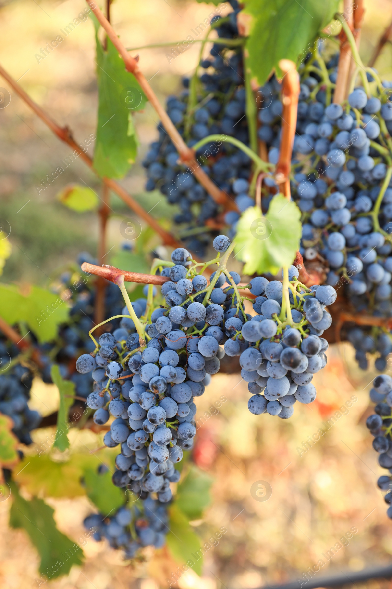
larger item between the green grape leaf at <115, 113> and the ripe grape bunch at <158, 372> ... The ripe grape bunch
estimated width of the green grape stem at <355, 53> ... 0.004 metres
the vine branch at <288, 124> width ... 0.008 metres
the vine branch at <288, 124> camera range ... 0.371 metres
